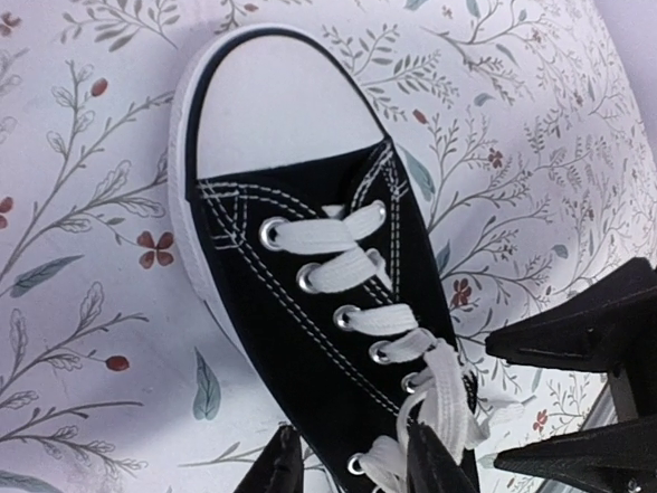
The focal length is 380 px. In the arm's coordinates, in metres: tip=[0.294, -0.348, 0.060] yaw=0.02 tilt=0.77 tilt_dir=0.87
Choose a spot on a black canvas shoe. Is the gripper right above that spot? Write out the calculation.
Black canvas shoe: pixel (325, 356)
Going straight down, the gripper lands at: (315, 417)
Gap right in the image ≈ 0.002 m
Gap up in the image ≈ 0.020 m
Image right, in the arm's axes = (cos(yaw), sin(yaw)) = (cos(0.02), sin(0.02)) = (1.000, 0.020)
Image up, in the arm's axes = (-sin(yaw), cos(yaw)) = (-0.020, 1.000)
Move = gap right × image right + gap up × image up = 0.002 × (1.000, 0.020) + 0.020 × (-0.020, 1.000) = (0.002, 0.020) m
Goal = tip + move = (0.294, -0.348) + (0.002, 0.020) = (0.296, -0.328) m
Distance to move = √(0.002² + 0.020²) = 0.02010 m
Lined up (within 0.02 m)? 0.02010 ≥ 0.02, so no
